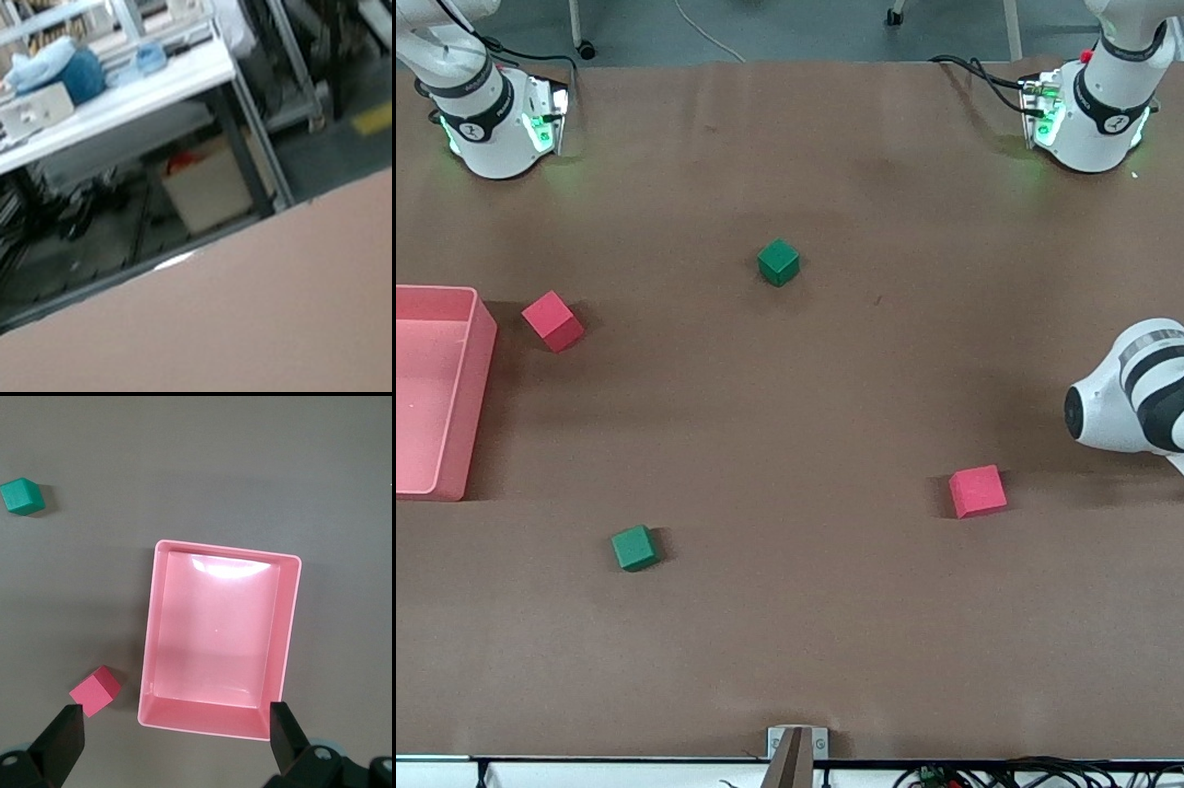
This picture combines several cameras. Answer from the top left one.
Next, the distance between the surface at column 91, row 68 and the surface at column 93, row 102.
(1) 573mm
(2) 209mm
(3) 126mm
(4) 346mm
(3) 126mm
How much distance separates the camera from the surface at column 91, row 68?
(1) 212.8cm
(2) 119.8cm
(1) 212.8cm
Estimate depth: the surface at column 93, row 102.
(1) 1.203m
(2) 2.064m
(2) 2.064m
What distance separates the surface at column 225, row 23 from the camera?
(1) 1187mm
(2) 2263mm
(2) 2263mm
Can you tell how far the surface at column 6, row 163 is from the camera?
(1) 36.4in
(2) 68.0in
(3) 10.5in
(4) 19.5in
(2) 68.0in
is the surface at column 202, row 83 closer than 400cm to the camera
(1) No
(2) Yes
(2) Yes
